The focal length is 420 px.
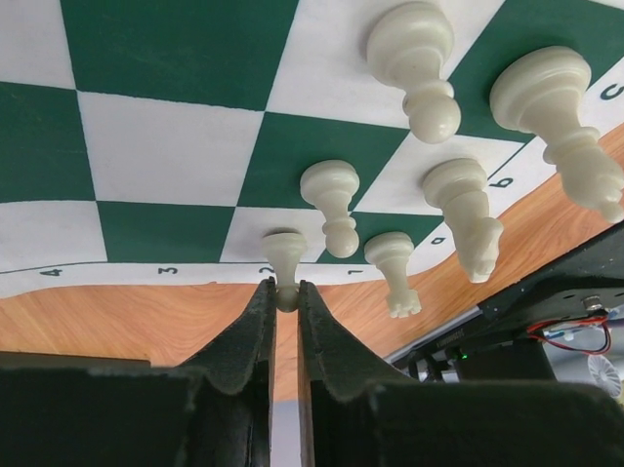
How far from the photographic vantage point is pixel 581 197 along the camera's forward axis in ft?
0.272

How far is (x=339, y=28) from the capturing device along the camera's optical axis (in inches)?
3.00

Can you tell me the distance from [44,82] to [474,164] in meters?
0.104

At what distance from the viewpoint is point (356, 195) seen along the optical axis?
0.127 meters

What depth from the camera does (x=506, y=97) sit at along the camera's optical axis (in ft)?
0.308

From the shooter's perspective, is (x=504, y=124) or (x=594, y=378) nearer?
(x=504, y=124)

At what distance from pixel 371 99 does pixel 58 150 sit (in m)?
0.069

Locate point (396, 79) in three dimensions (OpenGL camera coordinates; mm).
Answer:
(15, 28, -77)

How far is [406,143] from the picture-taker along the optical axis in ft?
0.358

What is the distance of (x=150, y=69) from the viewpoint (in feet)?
0.250

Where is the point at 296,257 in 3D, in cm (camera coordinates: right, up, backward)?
(-0.5, -0.8, -14.0)

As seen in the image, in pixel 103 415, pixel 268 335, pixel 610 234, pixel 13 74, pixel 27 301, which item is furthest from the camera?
pixel 610 234

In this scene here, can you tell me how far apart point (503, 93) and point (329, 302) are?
0.140m

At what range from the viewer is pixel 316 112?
0.093 meters

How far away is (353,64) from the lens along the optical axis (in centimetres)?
8.4

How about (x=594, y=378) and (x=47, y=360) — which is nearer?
(x=47, y=360)

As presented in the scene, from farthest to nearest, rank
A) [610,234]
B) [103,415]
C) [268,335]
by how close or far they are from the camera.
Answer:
1. [610,234]
2. [268,335]
3. [103,415]

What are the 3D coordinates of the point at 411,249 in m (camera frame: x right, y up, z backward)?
(0.036, -0.006, -0.155)

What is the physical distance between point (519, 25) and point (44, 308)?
183mm

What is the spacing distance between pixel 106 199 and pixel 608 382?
1.899 feet

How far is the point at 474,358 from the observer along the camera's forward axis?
29.9 cm

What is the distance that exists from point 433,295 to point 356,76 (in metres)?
0.170

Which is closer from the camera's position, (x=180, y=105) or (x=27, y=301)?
(x=180, y=105)
